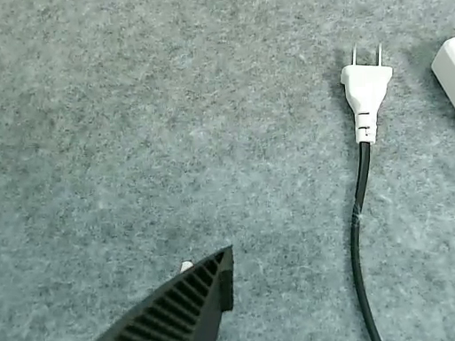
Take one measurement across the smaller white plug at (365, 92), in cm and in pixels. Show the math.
True span ≈ 2.0 cm
Edge pixels: (345, 87), (384, 97)
Apparent span = √((384 - 345)² + (97 - 87)²) = 40 px
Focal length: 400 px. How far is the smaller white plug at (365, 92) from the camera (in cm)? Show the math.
Depth = focal length × true span / apparent span = 400 × 2.0 / 40 = 20.0 cm
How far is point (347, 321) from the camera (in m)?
0.18
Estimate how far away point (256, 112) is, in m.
0.21
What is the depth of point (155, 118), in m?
0.21
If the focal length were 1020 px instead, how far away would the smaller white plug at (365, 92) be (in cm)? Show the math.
Depth = focal length × true span / apparent span = 1020 × 2.0 / 40 = 51.0 cm
